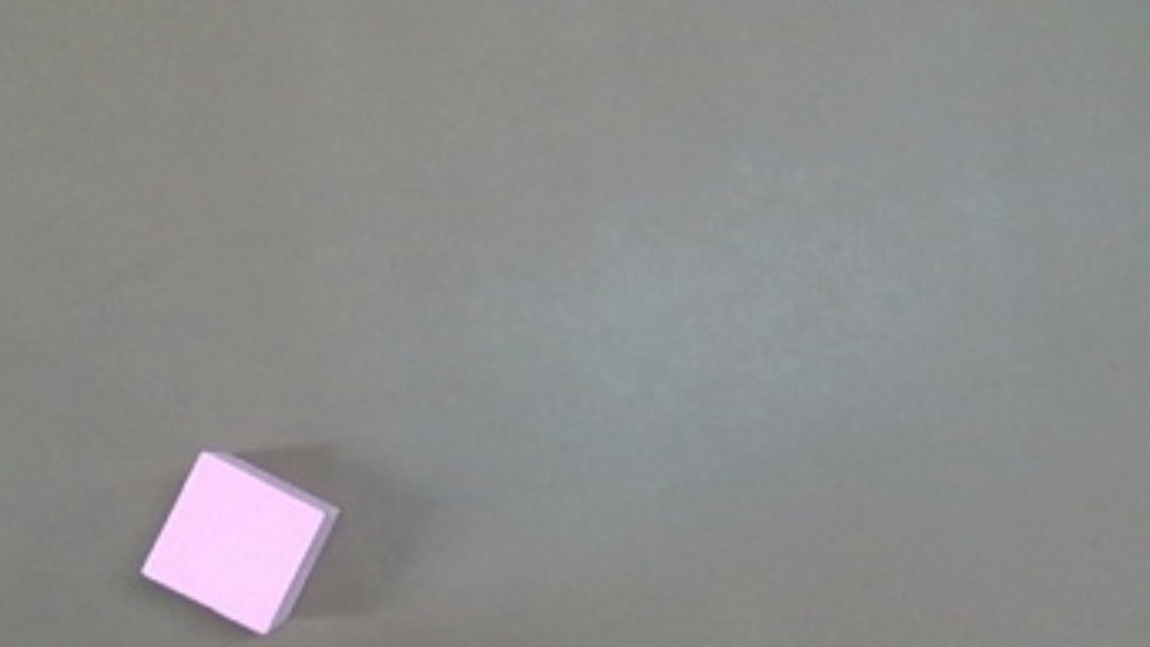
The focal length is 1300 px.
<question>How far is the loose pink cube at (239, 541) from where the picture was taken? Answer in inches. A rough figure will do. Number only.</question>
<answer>22</answer>
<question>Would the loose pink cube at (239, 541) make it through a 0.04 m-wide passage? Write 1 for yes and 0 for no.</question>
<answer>0</answer>
